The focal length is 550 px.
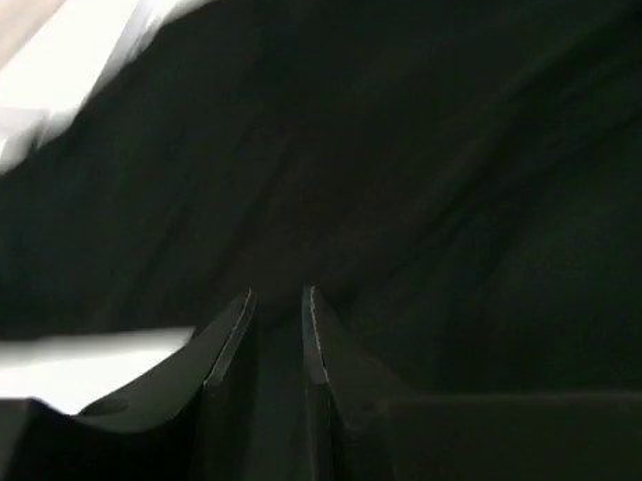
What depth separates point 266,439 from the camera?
38.9 cm

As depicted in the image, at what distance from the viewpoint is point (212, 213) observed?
401 millimetres

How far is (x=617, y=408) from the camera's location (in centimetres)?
3.4

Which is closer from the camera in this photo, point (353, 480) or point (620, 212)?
point (353, 480)

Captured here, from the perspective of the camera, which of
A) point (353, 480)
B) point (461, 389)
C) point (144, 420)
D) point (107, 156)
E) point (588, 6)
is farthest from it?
point (107, 156)

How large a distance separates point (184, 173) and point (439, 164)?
0.659 ft

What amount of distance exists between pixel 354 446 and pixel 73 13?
57.6 centimetres

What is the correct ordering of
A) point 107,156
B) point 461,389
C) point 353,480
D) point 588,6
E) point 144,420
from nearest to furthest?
1. point 353,480
2. point 144,420
3. point 588,6
4. point 461,389
5. point 107,156

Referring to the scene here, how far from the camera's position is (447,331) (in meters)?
0.338

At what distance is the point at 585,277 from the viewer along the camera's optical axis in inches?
11.79

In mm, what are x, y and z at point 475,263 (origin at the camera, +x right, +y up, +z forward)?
(90, -13, 325)

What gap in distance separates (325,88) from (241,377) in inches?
10.87

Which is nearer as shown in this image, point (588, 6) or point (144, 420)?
point (144, 420)

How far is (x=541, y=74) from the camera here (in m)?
0.286

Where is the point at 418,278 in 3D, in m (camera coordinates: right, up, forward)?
(0.060, -0.023, 0.342)

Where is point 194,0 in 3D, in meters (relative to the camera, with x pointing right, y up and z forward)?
(-0.102, 0.192, 0.431)

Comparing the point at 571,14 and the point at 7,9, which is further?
the point at 7,9

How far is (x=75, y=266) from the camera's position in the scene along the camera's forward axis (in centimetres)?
48.9

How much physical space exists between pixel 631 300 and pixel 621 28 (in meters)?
0.138

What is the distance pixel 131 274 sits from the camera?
44.8 centimetres

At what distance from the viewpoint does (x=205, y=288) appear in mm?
406

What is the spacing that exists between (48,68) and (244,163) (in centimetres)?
29.2

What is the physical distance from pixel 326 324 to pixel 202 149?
31.7 cm
